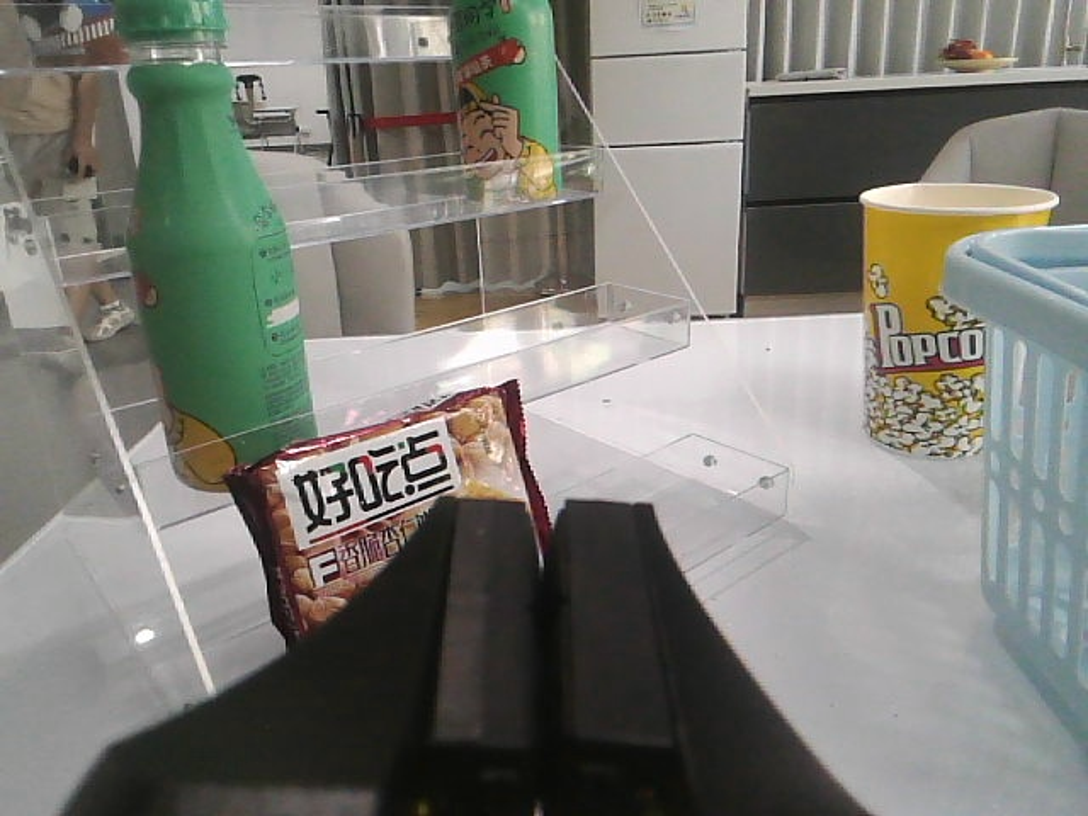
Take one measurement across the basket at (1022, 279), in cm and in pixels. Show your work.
Physical size ≈ 19.8 cm
Edge pixels: (1015, 230), (1015, 657)
Apparent size = 657 − 230 = 427 px
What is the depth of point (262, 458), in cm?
36.7
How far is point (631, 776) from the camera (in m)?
0.07
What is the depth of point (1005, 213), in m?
0.51
